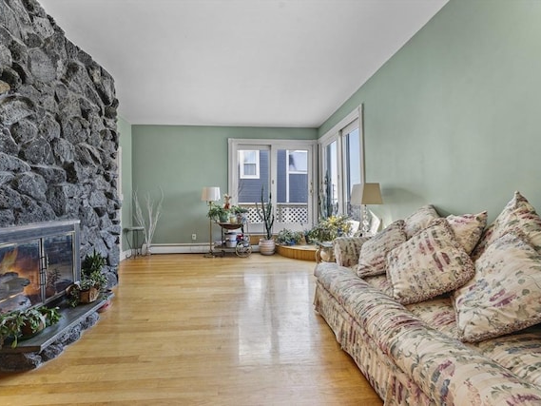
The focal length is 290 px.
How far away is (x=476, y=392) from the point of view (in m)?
0.98

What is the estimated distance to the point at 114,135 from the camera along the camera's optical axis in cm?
354

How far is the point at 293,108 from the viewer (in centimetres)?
508

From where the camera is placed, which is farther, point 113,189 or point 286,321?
point 113,189

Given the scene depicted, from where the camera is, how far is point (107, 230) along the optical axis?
3365 mm

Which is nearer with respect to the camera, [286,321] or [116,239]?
[286,321]

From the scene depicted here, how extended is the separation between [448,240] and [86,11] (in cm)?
323

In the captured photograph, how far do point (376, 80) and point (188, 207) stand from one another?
13.5 feet

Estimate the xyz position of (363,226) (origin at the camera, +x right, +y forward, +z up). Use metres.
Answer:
(1.24, 3.98, -0.32)

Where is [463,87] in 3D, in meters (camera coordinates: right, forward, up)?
(1.47, 2.30, 0.88)

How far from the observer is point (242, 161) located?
6.29 meters

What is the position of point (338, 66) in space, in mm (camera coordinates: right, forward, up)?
(799, 3496, 1609)

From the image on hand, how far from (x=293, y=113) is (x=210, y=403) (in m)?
4.72

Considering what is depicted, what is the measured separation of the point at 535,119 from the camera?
5.81ft

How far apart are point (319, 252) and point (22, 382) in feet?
12.1

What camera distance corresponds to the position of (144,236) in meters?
5.78

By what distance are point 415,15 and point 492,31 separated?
29.8 inches

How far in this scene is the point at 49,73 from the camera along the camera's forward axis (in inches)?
93.3

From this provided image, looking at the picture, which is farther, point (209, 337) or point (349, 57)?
point (349, 57)

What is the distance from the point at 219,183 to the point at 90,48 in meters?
3.45

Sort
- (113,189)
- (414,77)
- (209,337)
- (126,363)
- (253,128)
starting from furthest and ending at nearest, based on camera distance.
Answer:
1. (253,128)
2. (113,189)
3. (414,77)
4. (209,337)
5. (126,363)

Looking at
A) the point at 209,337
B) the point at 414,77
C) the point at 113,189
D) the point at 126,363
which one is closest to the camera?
the point at 126,363

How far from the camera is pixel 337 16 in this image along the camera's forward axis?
2.53 meters
